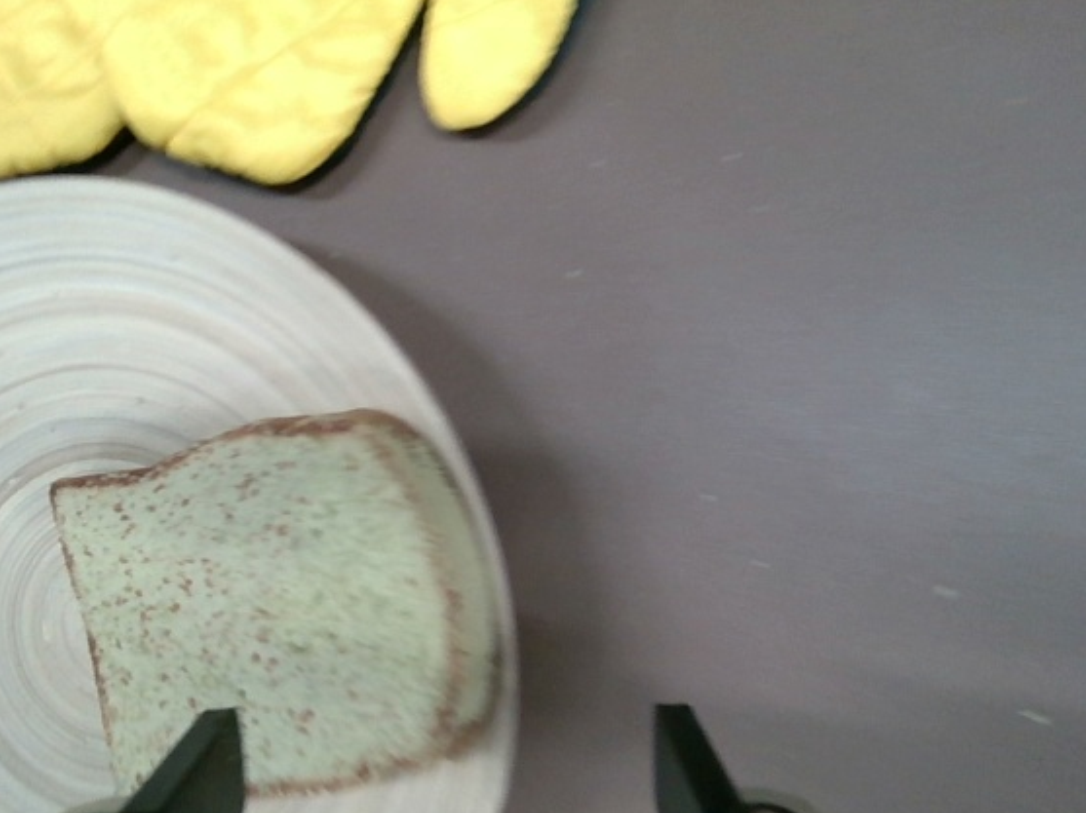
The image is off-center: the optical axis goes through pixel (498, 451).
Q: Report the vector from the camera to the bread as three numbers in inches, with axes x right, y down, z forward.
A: -2.4, 1.7, 8.1
